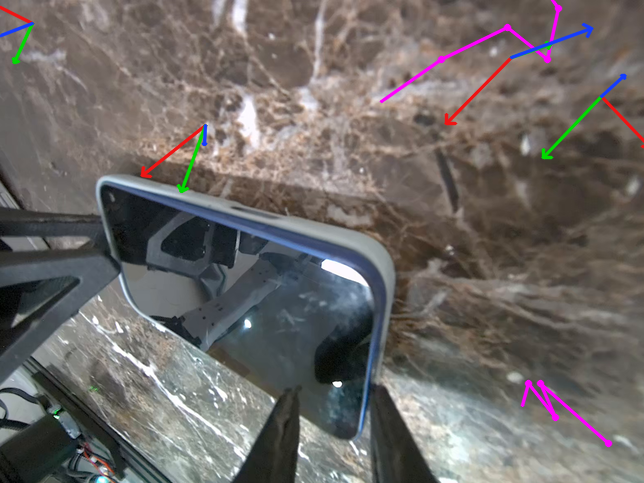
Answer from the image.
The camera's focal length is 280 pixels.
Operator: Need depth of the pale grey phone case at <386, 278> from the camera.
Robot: roughly 8 cm
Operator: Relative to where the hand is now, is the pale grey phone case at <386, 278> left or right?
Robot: right
